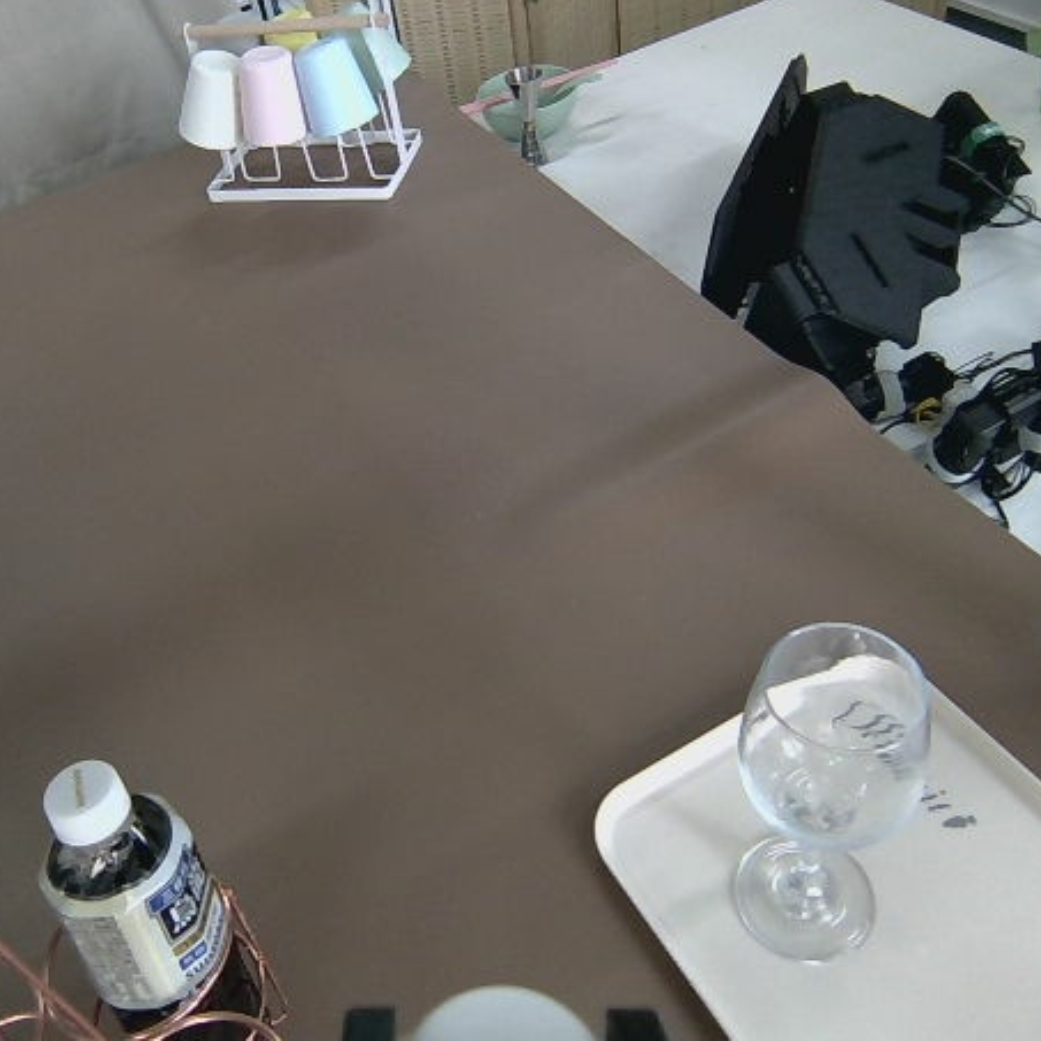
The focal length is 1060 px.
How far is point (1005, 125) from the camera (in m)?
1.229
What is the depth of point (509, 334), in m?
0.958
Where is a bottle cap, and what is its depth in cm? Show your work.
Position in the image: (88, 800)
Edges: (52, 819), (122, 785)
Span in the image = √((122 − 52)² + (819 − 785)²) = 78 px
Actual span ≈ 2.9 cm
Distance = focal length × actual span ÷ span in the image = 1060 × 2.9 ÷ 78 = 39.4 cm
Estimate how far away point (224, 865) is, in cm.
63.9
